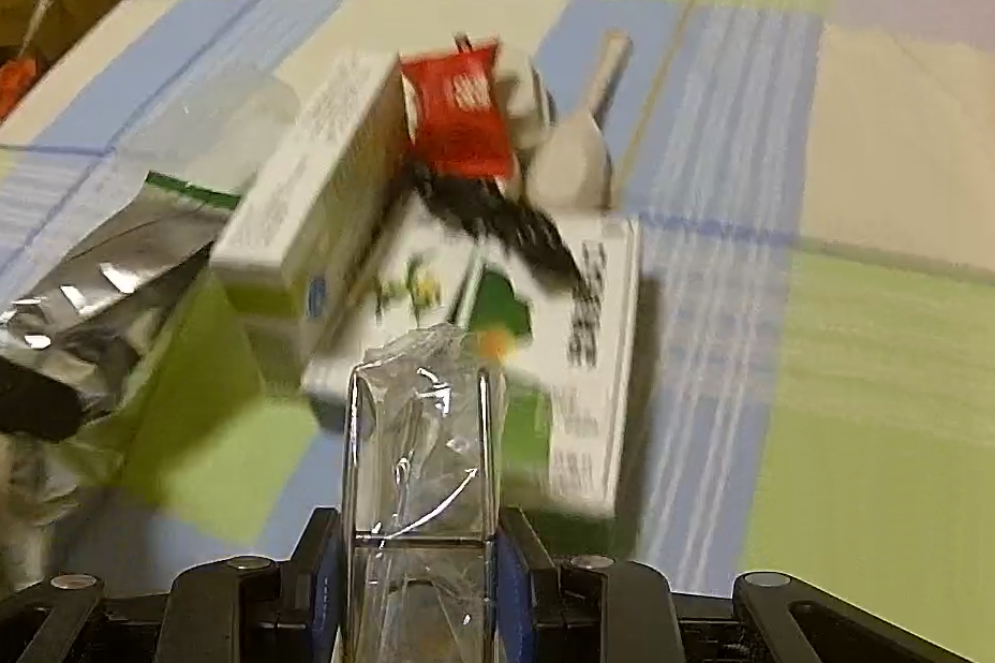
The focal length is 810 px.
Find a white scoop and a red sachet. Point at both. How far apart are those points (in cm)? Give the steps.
White scoop: pixel (570, 166), depth ≈ 31.1 cm
Red sachet: pixel (458, 133), depth ≈ 30.4 cm
Offset across the image ≈ 4.7 cm
Depth offset = 31.1 - 30.4 = 0.7 cm
Total distance = sqrt(offset across the image^2 + depth offset^2) = sqrt(4.7^2 + 0.7^2) = 4.8 cm
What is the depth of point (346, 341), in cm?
26.2
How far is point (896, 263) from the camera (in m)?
0.26
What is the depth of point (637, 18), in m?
0.40
